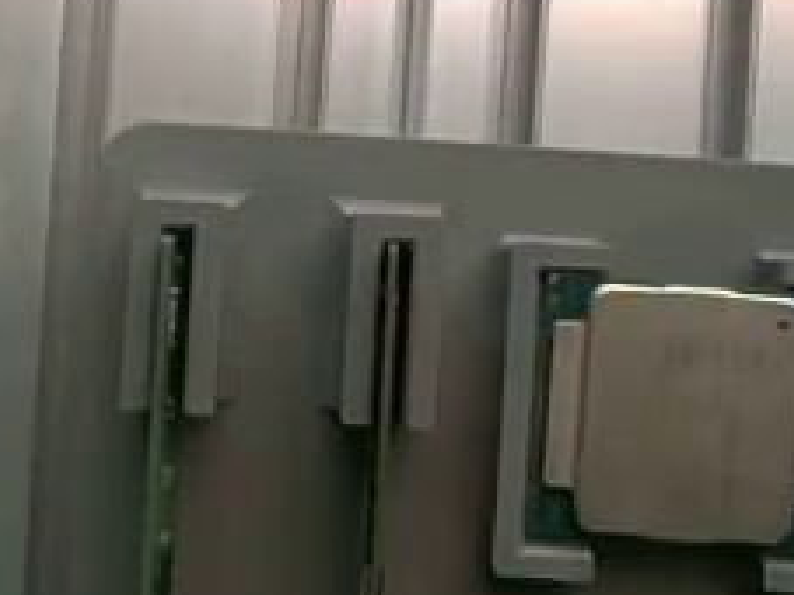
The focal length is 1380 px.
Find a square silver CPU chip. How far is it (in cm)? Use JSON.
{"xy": [694, 383], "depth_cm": 23.5}
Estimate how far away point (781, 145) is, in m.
0.257
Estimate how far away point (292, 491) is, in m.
0.247
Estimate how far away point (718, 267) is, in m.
0.250
